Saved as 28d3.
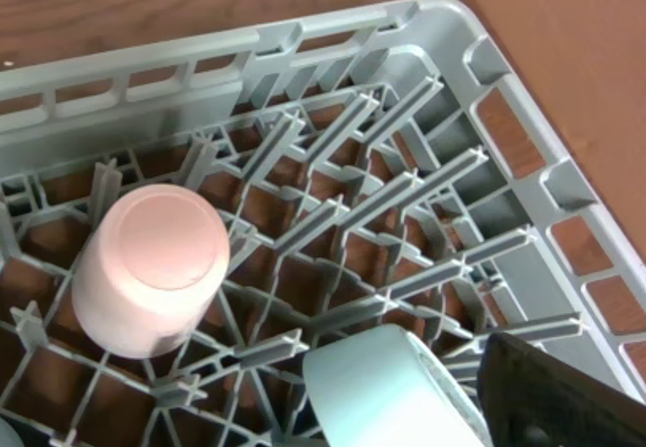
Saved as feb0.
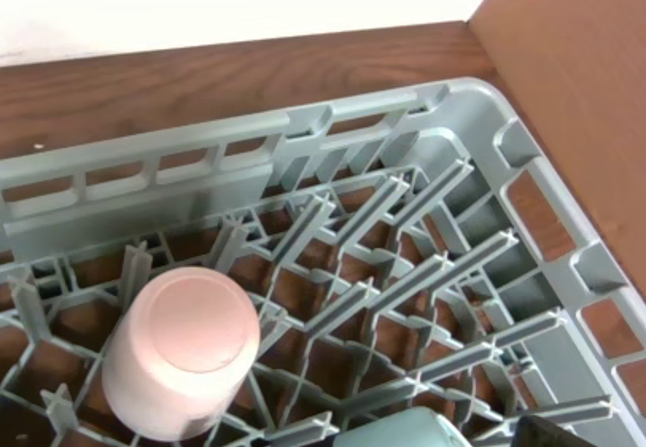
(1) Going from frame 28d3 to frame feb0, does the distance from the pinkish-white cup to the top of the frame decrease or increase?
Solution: increase
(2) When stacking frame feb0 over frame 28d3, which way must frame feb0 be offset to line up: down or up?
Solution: up
